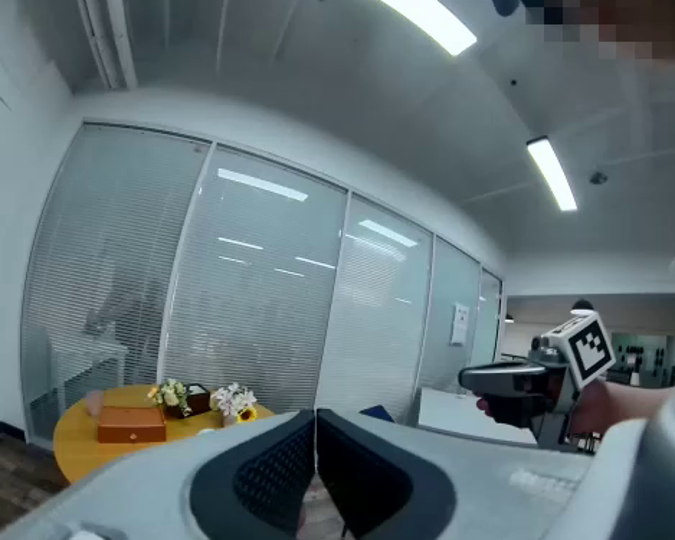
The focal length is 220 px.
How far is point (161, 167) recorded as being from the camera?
119.1 centimetres

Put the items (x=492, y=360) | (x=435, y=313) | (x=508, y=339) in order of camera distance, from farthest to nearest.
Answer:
1. (x=508, y=339)
2. (x=492, y=360)
3. (x=435, y=313)

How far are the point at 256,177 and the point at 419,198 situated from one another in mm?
1768

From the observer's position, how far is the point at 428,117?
7.406 feet

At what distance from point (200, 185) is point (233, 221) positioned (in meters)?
0.348

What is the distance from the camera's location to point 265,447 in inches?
2.44

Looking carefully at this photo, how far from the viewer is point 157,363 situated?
1000 mm

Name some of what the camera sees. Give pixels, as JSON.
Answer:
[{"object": "table", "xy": [78, 428]}]

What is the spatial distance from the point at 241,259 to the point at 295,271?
394 mm

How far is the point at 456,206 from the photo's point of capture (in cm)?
283.8

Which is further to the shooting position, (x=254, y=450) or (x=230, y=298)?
(x=230, y=298)

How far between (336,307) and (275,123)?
1639mm

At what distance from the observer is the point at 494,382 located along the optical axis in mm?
206

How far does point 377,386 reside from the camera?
1.765 meters

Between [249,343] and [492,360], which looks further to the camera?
[492,360]

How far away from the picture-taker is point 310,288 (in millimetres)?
1592

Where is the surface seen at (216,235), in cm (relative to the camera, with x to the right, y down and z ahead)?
(-79.2, -24.8, 132.2)

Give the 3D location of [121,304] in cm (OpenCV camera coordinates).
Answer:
(-131.3, 16.2, 95.7)
